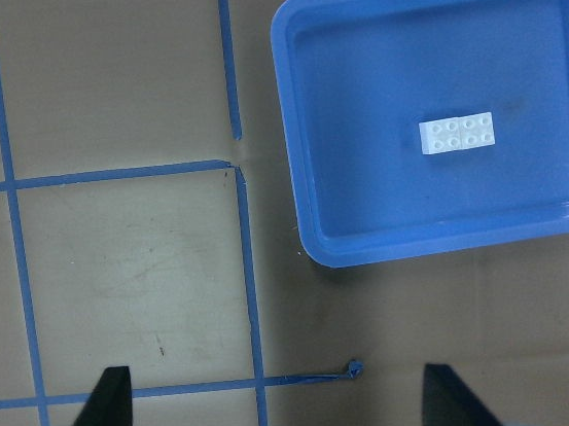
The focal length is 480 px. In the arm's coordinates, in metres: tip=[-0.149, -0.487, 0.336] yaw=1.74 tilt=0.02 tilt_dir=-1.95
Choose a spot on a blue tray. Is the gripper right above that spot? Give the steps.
Blue tray: pixel (387, 56)
Spot straight below the gripper: (260, 222)
Offset right in the picture: about 0.131 m
Offset up in the picture: about 0.169 m
Picture right, in the arm's axes = (cos(yaw), sin(yaw)) = (cos(1.74), sin(1.74)) = (-0.168, 0.986)
Picture up, in the arm's axes = (-sin(yaw), cos(yaw)) = (-0.986, -0.168)
Move = offset right * picture right + offset up * picture up = 0.131 * (-0.168, 0.986) + 0.169 * (-0.986, -0.168) = (-0.189, 0.101) m
Goal = tip + move = (-0.149, -0.487) + (-0.189, 0.101) = (-0.338, -0.386) m
Length of the move = sqrt((-0.189)^2 + 0.101^2) = 0.214 m
Lined up (within 0.02 m)? 0.214 >= 0.02, so no
